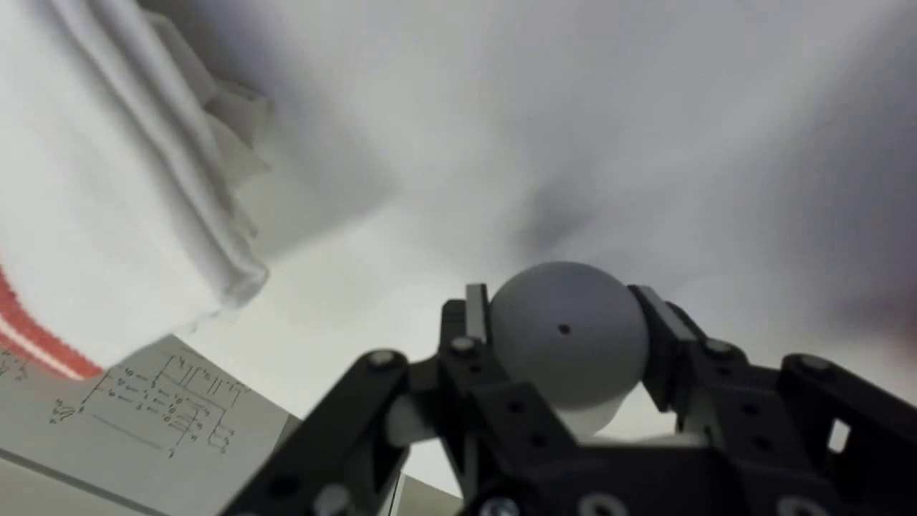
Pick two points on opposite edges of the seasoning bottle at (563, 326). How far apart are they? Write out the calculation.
True span ~ 4.9 cm
Endpoints: (510, 278), (631, 389)
Span in pixels = sqrt((631 - 510)**2 + (389 - 278)**2) = 164 px
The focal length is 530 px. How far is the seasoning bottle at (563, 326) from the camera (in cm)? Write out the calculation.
Distance from the camera = focal length * true span / span in pixels = 530 * 4.9 / 164 = 15.8 cm
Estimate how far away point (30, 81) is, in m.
0.12
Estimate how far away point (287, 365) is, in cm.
29.0
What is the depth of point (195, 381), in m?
1.35
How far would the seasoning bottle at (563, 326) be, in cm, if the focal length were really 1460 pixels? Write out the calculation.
Distance from the camera = focal length * true span / span in pixels = 1460 * 4.9 / 164 = 43.6 cm
